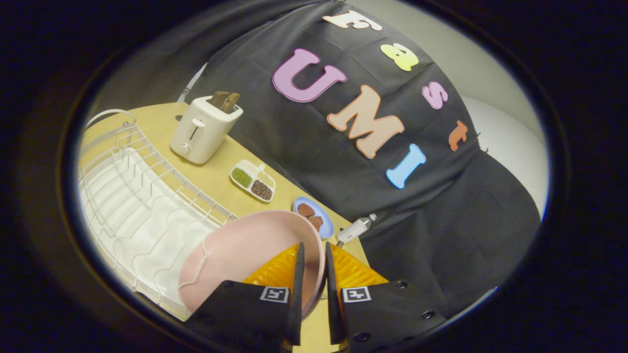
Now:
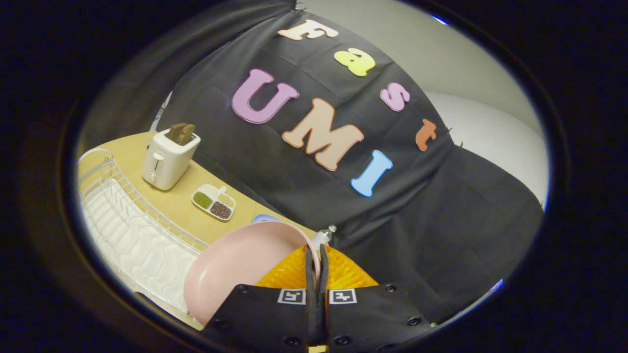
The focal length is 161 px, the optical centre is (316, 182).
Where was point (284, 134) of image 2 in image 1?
[329, 116]
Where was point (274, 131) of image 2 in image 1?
[317, 112]
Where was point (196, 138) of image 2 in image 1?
[238, 109]
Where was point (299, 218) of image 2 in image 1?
[330, 204]
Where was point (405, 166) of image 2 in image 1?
[436, 163]
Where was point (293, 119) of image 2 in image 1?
[339, 102]
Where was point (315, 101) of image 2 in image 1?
[363, 87]
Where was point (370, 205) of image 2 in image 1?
[400, 197]
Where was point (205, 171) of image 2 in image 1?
[241, 147]
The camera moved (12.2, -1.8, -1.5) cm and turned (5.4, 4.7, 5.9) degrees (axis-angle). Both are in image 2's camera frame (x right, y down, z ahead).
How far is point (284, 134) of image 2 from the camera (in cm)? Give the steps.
Same point in image 1: (329, 116)
Lens distortion: too large to triangulate
Depth ≈ 74.2 cm
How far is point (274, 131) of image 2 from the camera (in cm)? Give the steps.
Same point in image 1: (317, 112)
Lens distortion: too large to triangulate
Depth ≈ 72.6 cm
